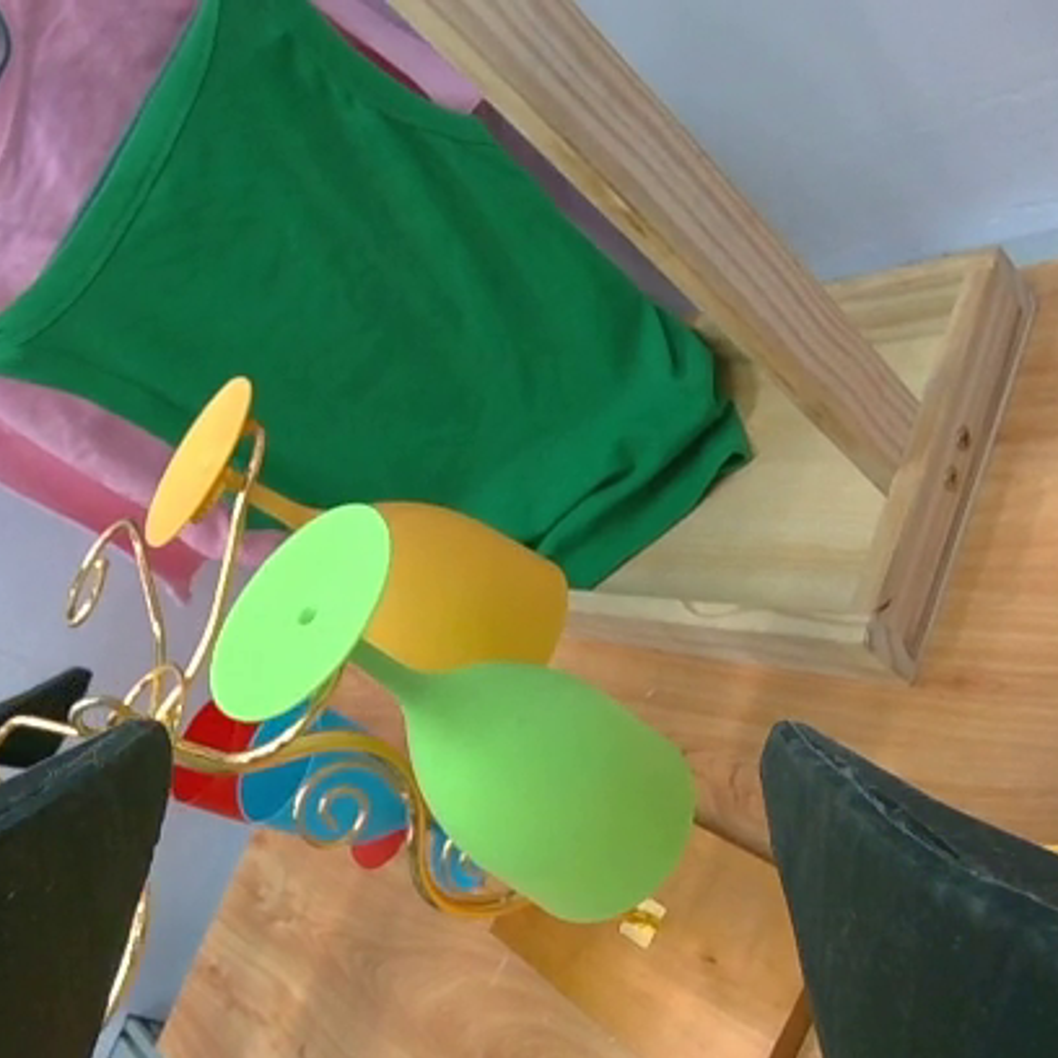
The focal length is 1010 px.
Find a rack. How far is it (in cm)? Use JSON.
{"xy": [867, 382], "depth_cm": 49.8}
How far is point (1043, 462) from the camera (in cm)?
52.1
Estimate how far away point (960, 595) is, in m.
0.522
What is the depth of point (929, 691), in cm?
51.2
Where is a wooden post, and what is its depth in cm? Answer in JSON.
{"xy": [532, 53], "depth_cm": 36.1}
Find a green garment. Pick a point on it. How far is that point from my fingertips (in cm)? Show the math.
Where the fingertips would meet: at (462, 749), depth: about 14.9 cm
Green garment: at (309, 232), depth: about 61.9 cm
Ahead = object depth - fingertip depth = 61.9 - 14.9 = 47.0 cm
Right of the fingertips: about -11.4 cm
Down from the fingertips: about -25.6 cm
Total distance = sqrt(ahead^2 + right^2 + down^2) = sqrt(47.0^2 + (-11.4)^2 + (-25.6)^2) = 54.7 cm
